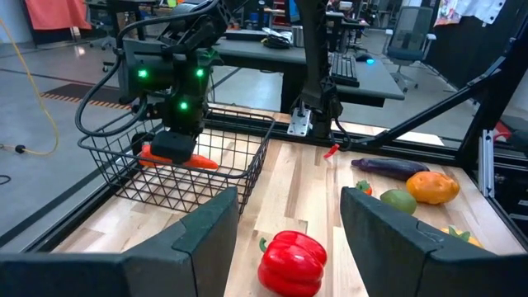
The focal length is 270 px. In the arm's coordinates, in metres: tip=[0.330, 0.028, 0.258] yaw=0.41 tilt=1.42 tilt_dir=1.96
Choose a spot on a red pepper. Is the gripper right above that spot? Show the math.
Red pepper: pixel (294, 258)
Going straight down, the gripper lands: below the picture
Offset right in the picture ≈ 0.038 m
Offset up in the picture ≈ 0.134 m
Picture right, in the arm's axes = (cos(yaw), sin(yaw)) = (cos(0.41), sin(0.41)) = (0.917, 0.399)
Picture up, in the arm's axes = (-sin(yaw), cos(yaw)) = (-0.399, 0.917)
Move = offset right × picture right + offset up × picture up = 0.038 × (0.917, 0.399) + 0.134 × (-0.399, 0.917) = (-0.019, 0.138) m
Goal = tip + move = (0.330, 0.028) + (-0.019, 0.138) = (0.311, 0.166) m
Distance to move = √((-0.019)² + 0.138²) = 0.139 m
Lined up (within 0.02 m)? 0.139 ≥ 0.02, so no
